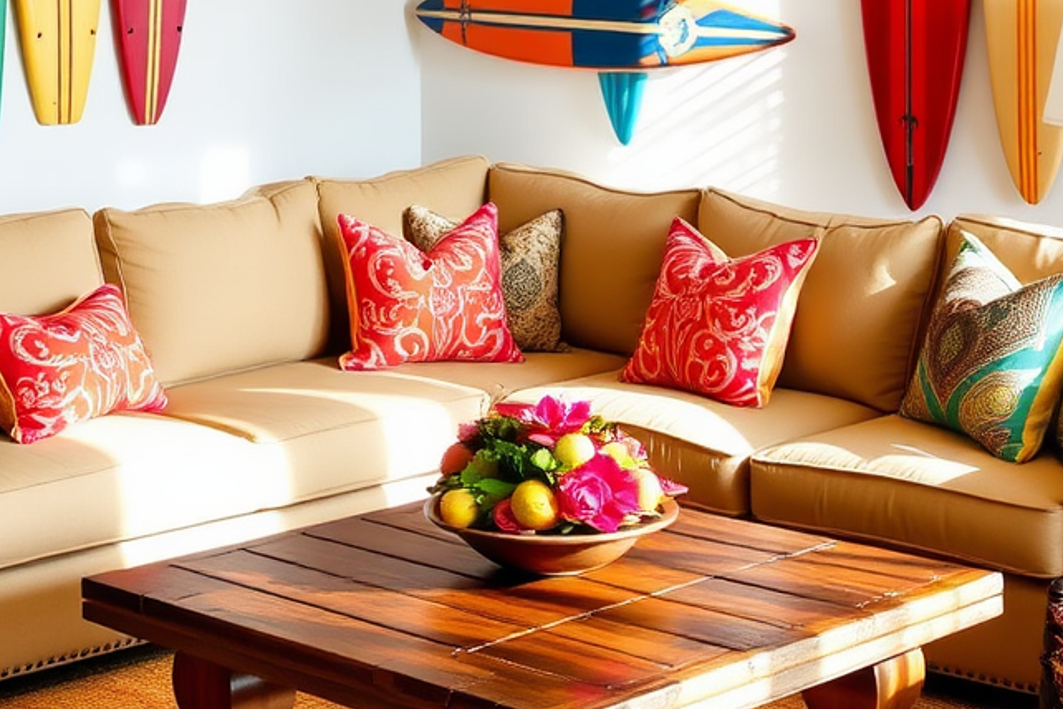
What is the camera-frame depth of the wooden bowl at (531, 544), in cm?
316.0
